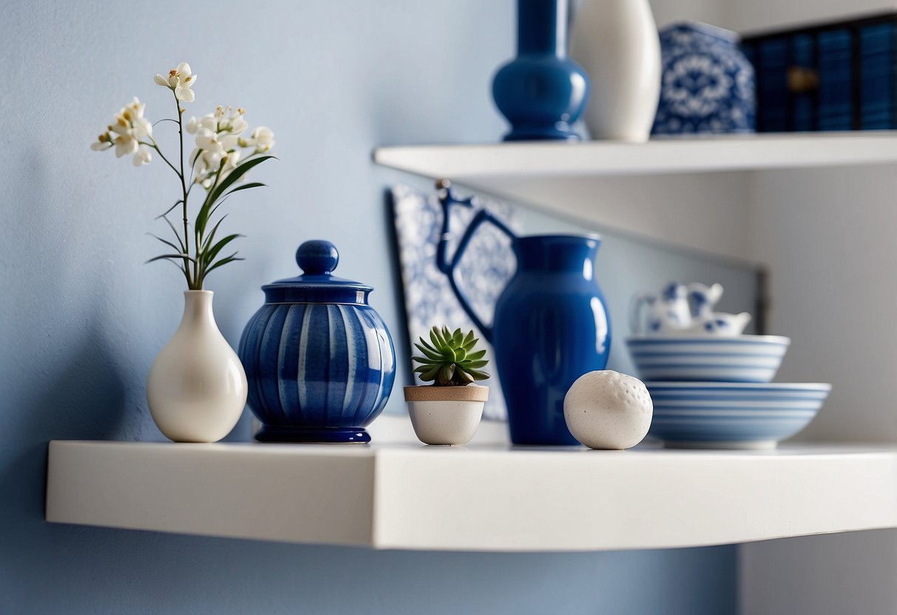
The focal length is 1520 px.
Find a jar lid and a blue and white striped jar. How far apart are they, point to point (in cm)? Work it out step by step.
Jar lid: at (316, 279), depth ≈ 127.1 cm
Blue and white striped jar: at (318, 355), depth ≈ 123.2 cm
Difference across the image ≈ 6.3 cm
Depth difference = 127.1 - 123.2 = 3.9 cm
Distance = sqrt(difference across the image^2 + depth difference^2) = sqrt(6.3^2 + 3.9^2) = 7.4 cm
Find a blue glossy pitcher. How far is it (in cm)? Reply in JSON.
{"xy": [538, 322], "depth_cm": 142.7}
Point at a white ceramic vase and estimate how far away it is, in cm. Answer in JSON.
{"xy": [197, 378], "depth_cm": 117.0}
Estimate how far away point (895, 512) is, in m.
1.332
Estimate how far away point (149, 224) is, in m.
1.261
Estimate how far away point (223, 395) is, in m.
1.179
